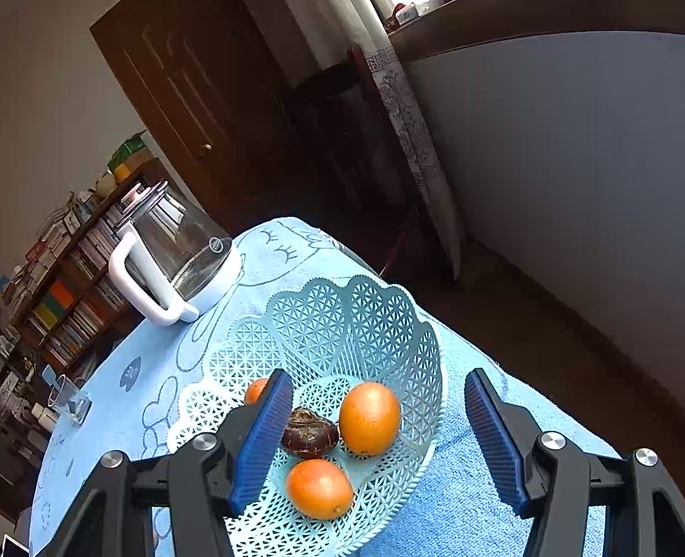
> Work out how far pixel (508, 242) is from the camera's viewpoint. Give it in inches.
37.5 inches
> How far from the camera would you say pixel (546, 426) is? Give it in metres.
0.150 metres
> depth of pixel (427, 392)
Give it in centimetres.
17.7 centimetres
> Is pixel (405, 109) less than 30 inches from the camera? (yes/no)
No
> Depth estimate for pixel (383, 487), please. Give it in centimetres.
16.2 centimetres
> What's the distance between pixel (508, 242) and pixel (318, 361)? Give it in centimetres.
88.5 centimetres
